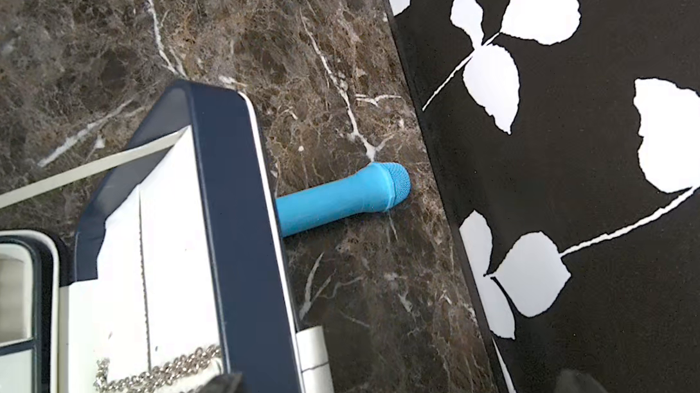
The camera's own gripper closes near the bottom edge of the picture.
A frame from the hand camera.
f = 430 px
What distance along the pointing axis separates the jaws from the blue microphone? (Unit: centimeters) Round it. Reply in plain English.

In the pointing direction, the distance still to close between the jaws and the blue microphone is 29cm.

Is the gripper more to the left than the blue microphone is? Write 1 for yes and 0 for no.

0

